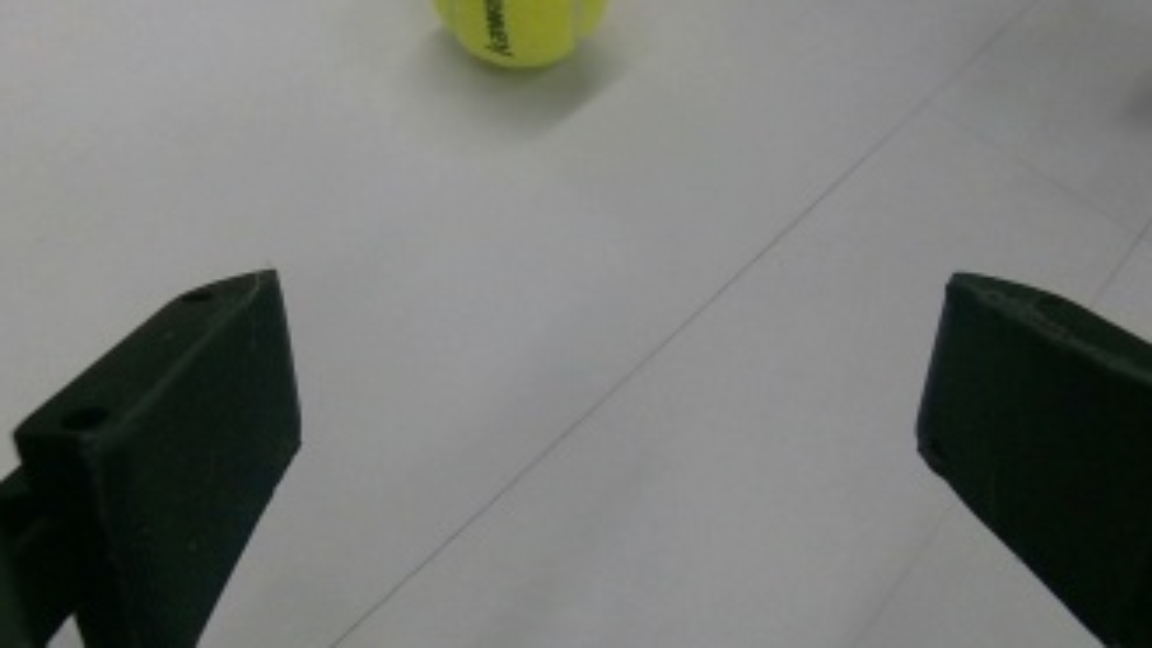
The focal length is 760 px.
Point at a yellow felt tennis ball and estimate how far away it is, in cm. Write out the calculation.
Position in the image: (519, 5)
Endpoints: (439, 12), (600, 12)
Size in the image = 600 - 439 = 161 px
Real size ~ 5.5 cm
Distance from the camera = focal length * real size / size in the image = 760 * 5.5 / 161 = 26.0 cm
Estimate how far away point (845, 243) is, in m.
0.259
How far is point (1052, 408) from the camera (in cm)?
7.8
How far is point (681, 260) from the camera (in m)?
0.247
